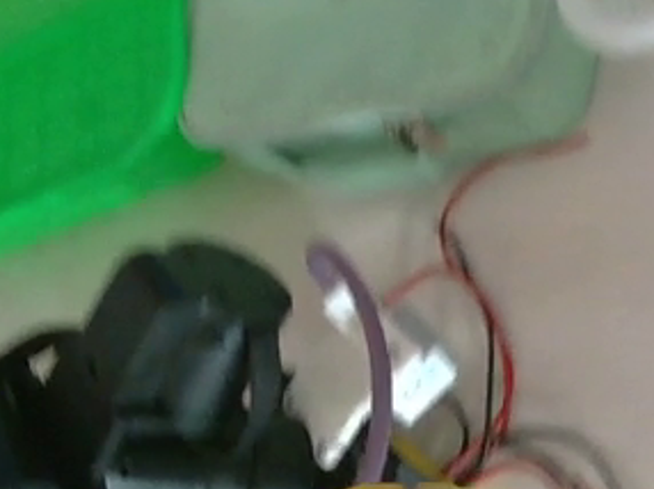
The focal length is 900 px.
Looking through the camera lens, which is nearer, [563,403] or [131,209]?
[563,403]

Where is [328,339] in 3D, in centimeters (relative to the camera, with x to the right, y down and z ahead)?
(0.2, 5.9, 57.1)

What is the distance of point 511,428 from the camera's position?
0.49 metres

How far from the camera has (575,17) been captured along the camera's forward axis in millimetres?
408

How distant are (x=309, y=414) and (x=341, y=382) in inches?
1.17

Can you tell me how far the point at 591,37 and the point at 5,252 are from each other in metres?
0.54

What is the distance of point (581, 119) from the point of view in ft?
1.66

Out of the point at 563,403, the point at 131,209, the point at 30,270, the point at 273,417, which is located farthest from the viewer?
the point at 30,270

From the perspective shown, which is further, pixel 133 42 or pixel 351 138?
pixel 133 42

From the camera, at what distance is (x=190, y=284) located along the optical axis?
0.34 m

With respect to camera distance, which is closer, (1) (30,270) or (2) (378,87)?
(2) (378,87)

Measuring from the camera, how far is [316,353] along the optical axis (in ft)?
1.88

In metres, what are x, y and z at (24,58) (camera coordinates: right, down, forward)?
(-0.276, -0.171, 0.837)

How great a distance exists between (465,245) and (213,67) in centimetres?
19.2

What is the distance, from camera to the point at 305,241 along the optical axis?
1.977 feet

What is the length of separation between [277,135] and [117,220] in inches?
9.31

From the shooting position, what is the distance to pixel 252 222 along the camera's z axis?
2.079ft

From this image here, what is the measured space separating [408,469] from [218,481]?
0.11 metres

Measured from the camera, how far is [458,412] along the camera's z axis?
1.658 feet

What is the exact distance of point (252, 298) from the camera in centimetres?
35.8

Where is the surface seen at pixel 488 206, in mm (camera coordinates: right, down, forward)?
(96, -23, 529)

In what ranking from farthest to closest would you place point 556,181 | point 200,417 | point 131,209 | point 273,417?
point 131,209, point 556,181, point 273,417, point 200,417
